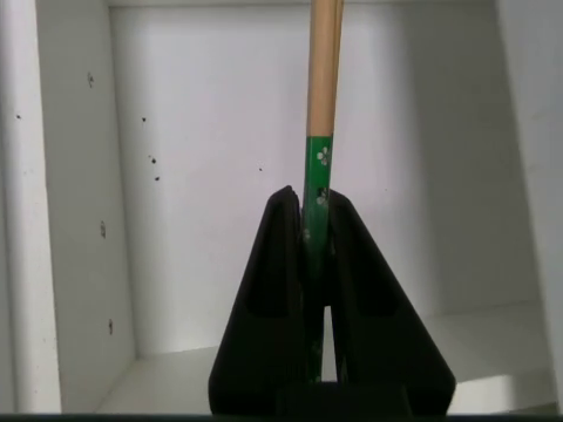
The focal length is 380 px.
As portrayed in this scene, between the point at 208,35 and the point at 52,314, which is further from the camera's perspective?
the point at 208,35

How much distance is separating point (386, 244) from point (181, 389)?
0.20 metres

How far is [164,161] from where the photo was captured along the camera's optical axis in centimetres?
31.7

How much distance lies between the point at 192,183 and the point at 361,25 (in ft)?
0.68

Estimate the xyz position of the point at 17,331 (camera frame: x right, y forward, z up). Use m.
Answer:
(-0.115, 0.163, -0.052)

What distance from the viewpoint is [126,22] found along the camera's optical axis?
322mm

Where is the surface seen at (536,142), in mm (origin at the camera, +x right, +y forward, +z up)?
(102, 151, 28)

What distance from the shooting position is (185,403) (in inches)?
8.79

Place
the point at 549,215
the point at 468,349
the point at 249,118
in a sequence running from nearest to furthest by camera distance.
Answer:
1. the point at 549,215
2. the point at 468,349
3. the point at 249,118

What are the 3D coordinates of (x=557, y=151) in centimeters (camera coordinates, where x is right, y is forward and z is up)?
(10.5, 14.3, 2.2)

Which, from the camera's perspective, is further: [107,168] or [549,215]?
[107,168]

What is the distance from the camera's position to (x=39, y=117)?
176mm

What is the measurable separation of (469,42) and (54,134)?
35.0 cm

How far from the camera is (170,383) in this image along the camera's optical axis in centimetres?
25.0

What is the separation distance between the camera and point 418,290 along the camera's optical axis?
0.33m

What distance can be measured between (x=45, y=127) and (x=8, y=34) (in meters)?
0.04

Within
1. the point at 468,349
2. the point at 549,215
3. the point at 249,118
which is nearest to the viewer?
the point at 549,215

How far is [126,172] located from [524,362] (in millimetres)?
305

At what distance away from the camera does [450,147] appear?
1.119 ft

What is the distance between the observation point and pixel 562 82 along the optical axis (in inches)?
5.46

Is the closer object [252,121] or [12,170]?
[12,170]

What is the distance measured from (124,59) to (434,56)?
27.4cm

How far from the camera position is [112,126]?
0.30 meters
